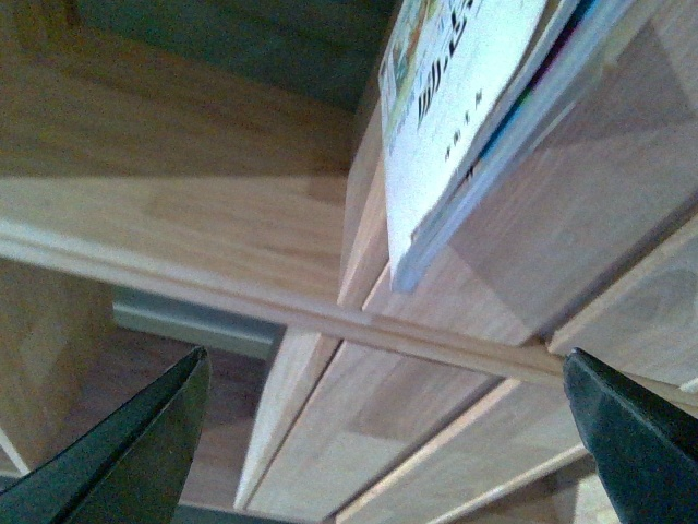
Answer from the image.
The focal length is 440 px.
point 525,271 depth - 0.276m.
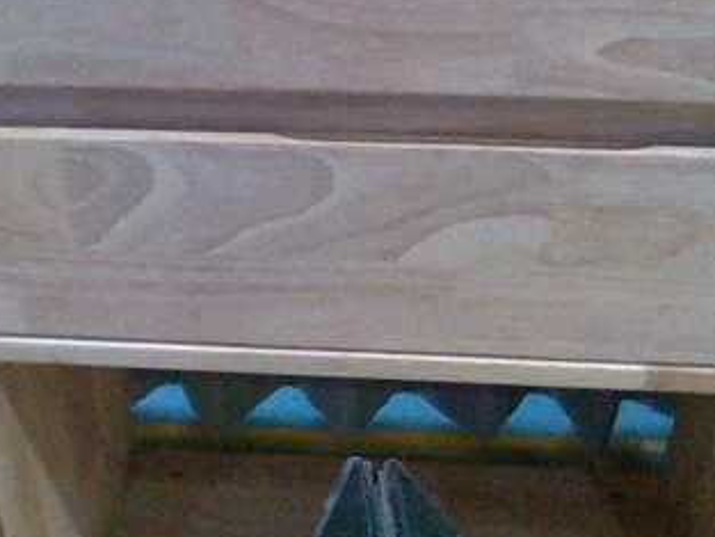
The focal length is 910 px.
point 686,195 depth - 0.478m.
